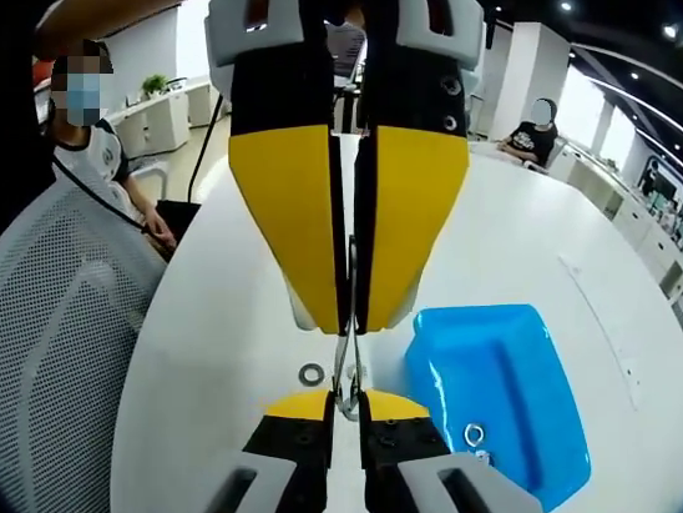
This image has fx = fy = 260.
[request] Could you estimate how far the spot at pixel column 170, row 105 is from the camera? Tell me briefly.
[reply] 2189 mm or so.
[request] For my depth test, please say which of the spot at pixel column 183, row 157 and the spot at pixel column 158, row 271 is the farther object. Tell me briefly.
[reply] Probably the spot at pixel column 183, row 157.
[request] Camera-to-spot at pixel column 218, row 300 range? Tell me briefly.
[reply] Roughly 229 mm from the viewpoint.
[request] For my depth test, please say which of the spot at pixel column 226, row 175 and the spot at pixel column 489, row 110 is the farther object. Answer in a sentence.
[reply] The spot at pixel column 489, row 110 is farther.
[request] In this picture, how far from the camera is the spot at pixel column 567, row 341? Tell me briefly.
[reply] Roughly 215 mm from the viewpoint.
[request] What's the spatial distance between the spot at pixel column 170, row 105 and the spot at pixel column 218, row 300? Tell me briefly.
[reply] Around 3244 mm, point to point.
